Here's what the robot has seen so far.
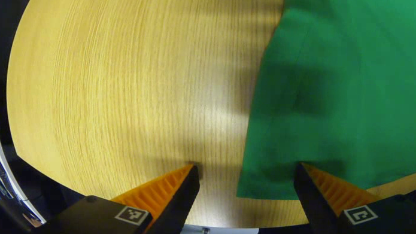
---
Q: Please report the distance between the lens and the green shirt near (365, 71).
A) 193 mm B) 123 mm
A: B
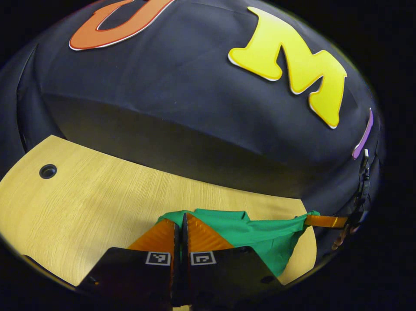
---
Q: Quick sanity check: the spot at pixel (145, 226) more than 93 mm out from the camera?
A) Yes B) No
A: A
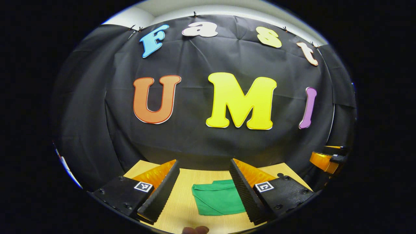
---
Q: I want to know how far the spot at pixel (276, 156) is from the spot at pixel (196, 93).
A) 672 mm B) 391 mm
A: A
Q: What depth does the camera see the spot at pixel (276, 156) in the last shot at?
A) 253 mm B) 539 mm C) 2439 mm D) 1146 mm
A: B
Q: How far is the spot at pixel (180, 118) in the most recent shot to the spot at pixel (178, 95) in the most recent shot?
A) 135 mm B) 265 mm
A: A
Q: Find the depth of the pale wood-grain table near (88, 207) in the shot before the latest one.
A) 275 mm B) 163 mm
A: B
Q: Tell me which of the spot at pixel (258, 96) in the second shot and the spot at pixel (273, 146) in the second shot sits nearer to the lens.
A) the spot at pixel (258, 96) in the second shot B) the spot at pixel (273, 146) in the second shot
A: A
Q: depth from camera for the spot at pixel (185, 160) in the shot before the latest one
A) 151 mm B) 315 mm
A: B
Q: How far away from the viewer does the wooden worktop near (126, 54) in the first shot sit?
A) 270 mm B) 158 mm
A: B
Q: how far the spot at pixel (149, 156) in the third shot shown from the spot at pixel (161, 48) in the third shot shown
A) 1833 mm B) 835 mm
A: B
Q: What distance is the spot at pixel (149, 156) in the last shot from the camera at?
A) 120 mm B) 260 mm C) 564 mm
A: C
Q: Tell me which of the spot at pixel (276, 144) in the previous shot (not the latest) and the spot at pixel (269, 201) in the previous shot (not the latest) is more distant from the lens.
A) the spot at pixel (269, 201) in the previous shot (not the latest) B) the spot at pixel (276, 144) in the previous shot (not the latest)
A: A
